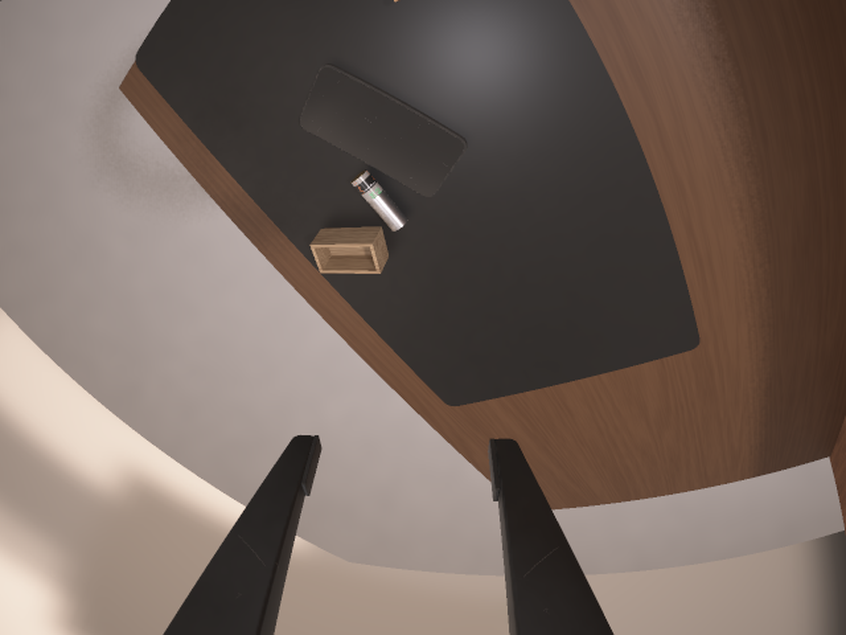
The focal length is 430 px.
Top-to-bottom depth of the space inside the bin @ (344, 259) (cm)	2.9
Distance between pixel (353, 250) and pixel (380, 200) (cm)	9.4
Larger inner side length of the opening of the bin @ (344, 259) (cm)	6.9
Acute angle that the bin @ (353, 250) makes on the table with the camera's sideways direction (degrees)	9
